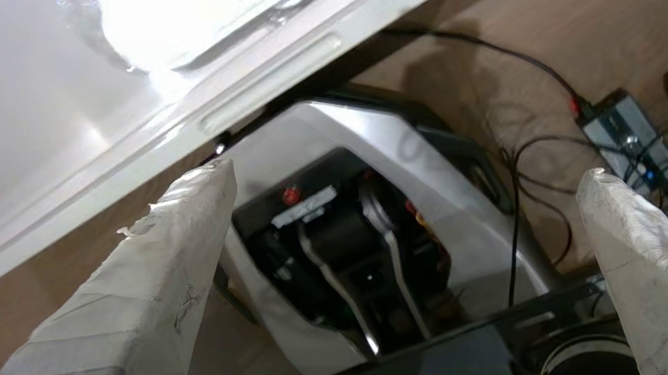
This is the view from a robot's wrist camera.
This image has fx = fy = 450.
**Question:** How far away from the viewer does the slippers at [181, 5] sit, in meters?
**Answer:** 0.423

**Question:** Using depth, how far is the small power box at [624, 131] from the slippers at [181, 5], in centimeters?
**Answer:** 76.4

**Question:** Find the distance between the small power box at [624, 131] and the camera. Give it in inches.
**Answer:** 30.9

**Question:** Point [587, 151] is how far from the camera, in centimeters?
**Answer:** 84.7

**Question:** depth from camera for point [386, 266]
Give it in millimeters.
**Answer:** 833

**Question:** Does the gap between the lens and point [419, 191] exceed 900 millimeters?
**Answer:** No.

